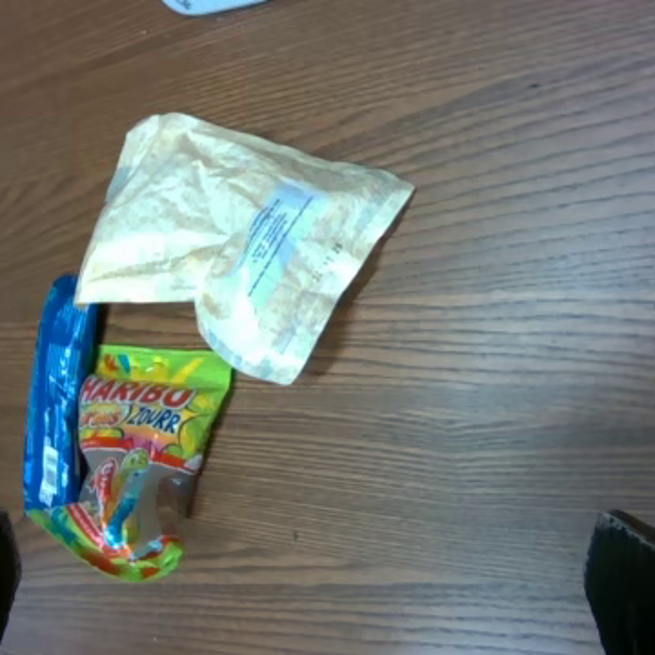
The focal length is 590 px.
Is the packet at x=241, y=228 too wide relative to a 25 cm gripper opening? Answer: No
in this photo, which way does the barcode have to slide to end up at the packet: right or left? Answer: Right
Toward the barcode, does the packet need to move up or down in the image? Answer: Down
